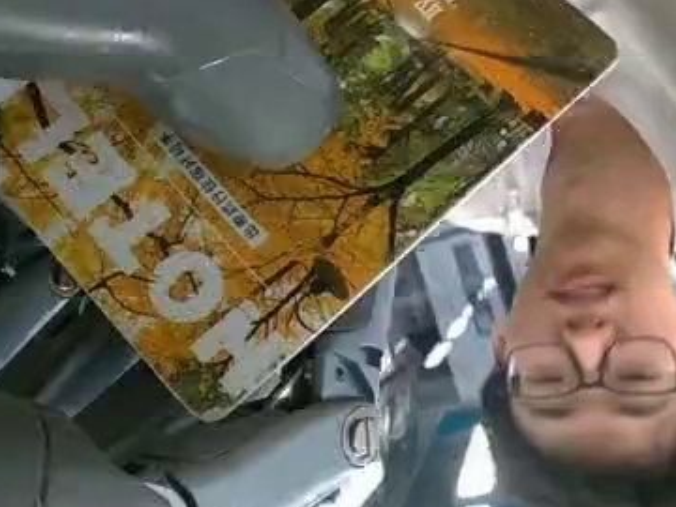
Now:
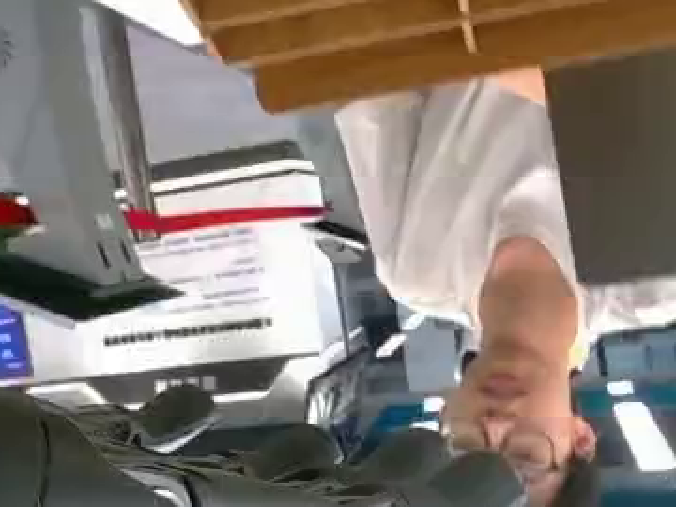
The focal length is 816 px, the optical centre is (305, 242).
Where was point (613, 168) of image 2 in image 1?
out of view
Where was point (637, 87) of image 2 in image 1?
out of view
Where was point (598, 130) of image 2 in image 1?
out of view
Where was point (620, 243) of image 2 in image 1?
out of view
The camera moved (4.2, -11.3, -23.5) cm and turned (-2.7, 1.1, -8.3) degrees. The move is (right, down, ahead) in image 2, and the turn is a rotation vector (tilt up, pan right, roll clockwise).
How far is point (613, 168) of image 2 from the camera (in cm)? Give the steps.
In image 1: out of view, so can't triangulate
Depth by eye ≈ 39.3 cm
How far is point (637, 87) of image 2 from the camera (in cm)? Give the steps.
In image 1: out of view, so can't triangulate
Depth by eye ≈ 39.2 cm
